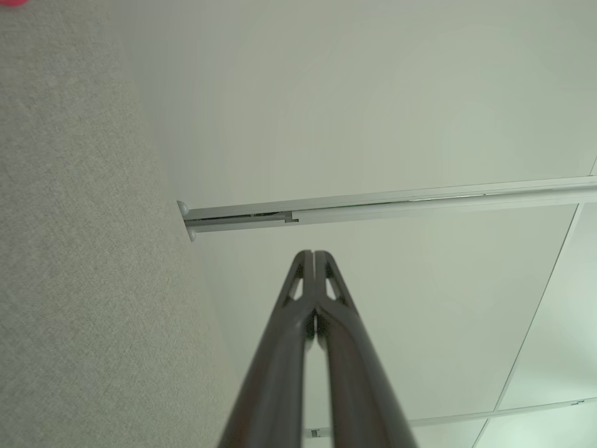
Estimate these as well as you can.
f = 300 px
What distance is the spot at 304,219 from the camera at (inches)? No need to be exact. 31
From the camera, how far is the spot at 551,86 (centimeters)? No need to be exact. 63
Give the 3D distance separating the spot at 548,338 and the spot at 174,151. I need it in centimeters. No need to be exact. 136
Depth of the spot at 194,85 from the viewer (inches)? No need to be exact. 25
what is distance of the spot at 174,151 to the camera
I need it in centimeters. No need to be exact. 69
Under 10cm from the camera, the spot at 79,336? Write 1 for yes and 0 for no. 0
